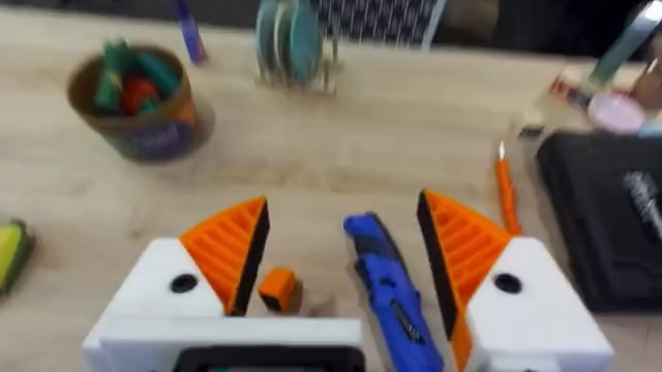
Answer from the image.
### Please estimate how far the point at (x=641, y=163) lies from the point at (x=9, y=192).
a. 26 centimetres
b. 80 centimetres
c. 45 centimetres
b

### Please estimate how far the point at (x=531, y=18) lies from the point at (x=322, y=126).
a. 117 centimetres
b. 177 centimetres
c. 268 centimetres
b

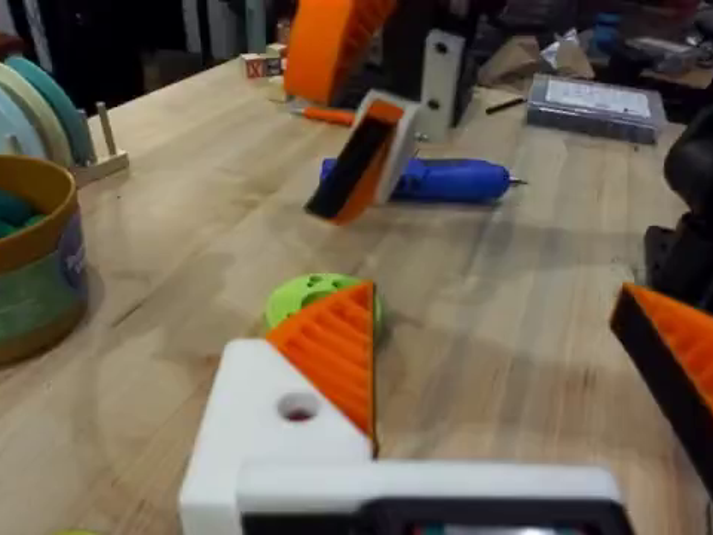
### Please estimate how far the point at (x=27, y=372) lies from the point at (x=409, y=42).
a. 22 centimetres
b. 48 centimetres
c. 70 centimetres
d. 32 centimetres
d

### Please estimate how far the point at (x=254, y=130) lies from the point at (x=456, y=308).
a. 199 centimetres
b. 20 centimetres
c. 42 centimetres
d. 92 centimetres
c

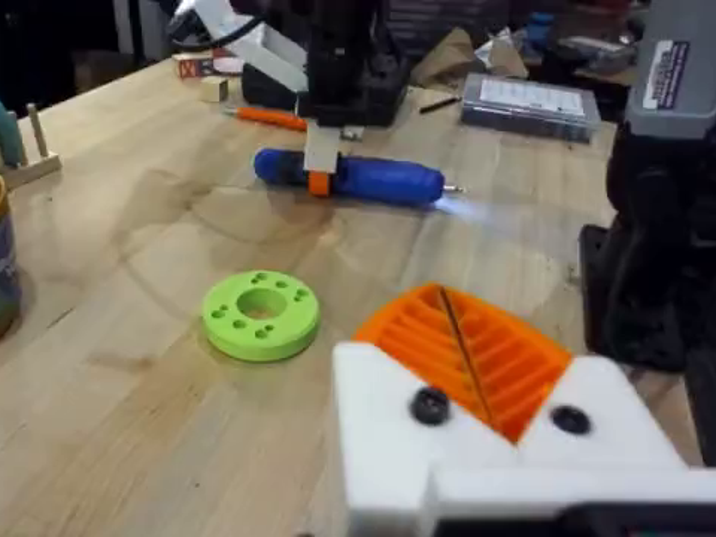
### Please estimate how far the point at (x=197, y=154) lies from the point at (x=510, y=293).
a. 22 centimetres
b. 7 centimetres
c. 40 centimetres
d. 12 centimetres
c

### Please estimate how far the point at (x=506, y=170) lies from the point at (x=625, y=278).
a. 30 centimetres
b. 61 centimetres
a

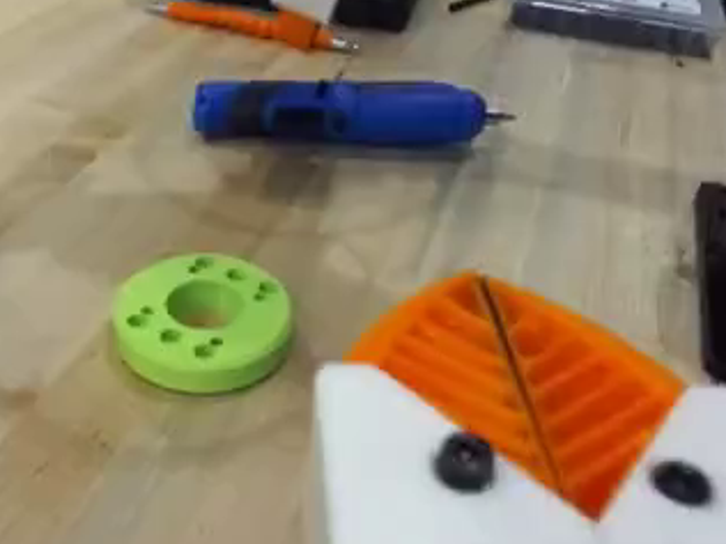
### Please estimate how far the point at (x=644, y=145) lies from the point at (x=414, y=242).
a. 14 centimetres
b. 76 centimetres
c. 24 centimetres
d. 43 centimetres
c

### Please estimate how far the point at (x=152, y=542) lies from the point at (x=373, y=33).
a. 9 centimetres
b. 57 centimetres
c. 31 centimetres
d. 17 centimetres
b

